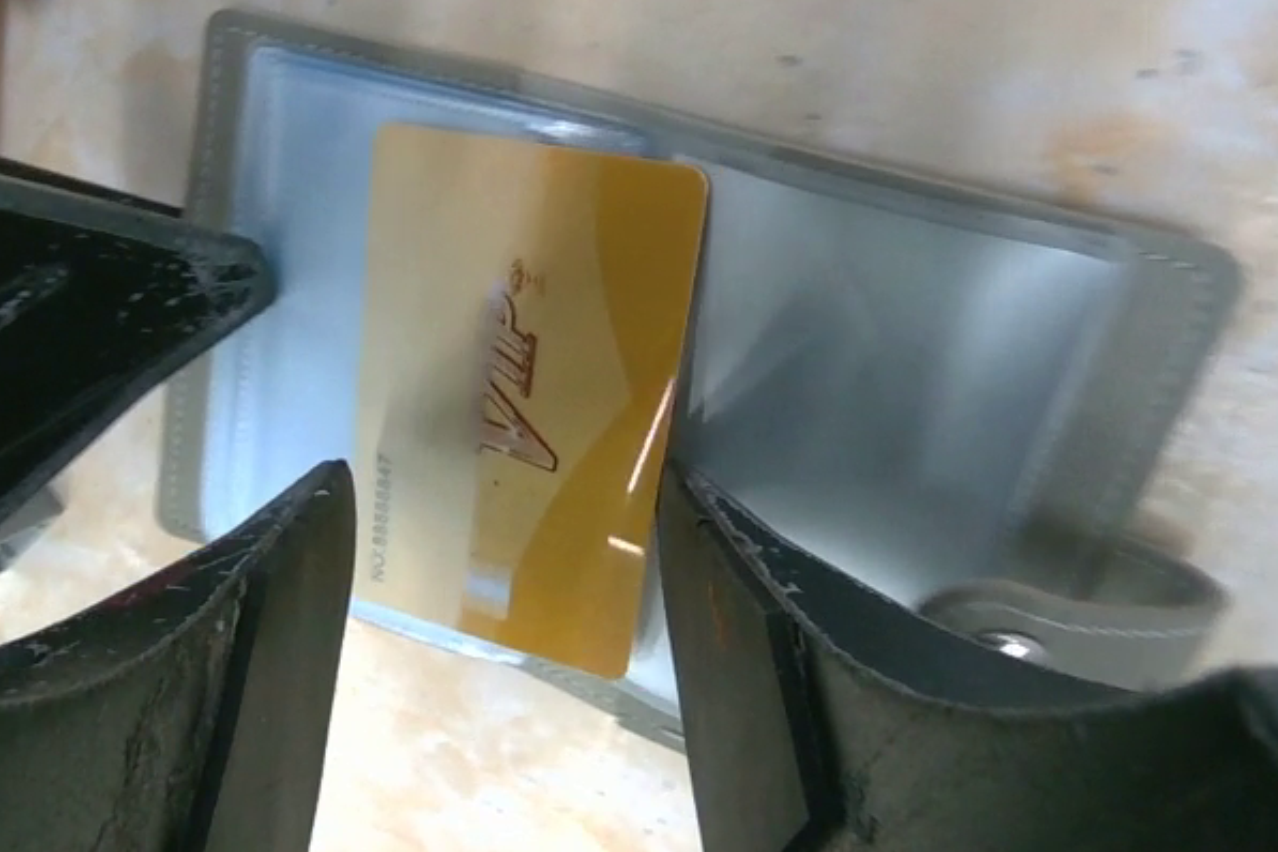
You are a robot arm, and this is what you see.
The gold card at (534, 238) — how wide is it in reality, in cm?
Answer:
5.4 cm
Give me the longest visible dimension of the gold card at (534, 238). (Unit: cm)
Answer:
8.5 cm
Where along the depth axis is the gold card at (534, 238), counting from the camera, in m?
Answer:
0.143 m
